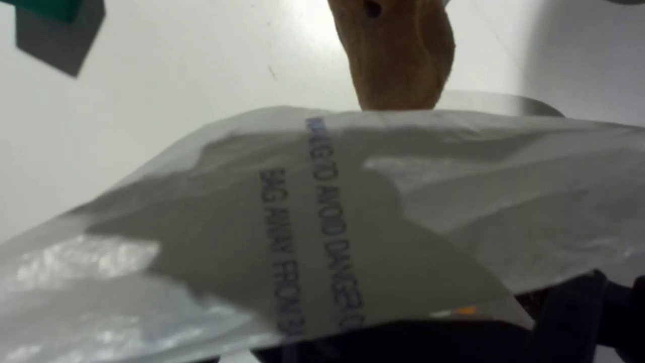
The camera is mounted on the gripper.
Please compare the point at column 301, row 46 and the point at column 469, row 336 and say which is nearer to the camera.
The point at column 469, row 336
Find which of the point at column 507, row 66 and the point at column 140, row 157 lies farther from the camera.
The point at column 140, row 157
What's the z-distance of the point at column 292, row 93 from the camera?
0.18 m
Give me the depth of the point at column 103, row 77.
0.19 m
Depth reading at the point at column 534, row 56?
0.16 m
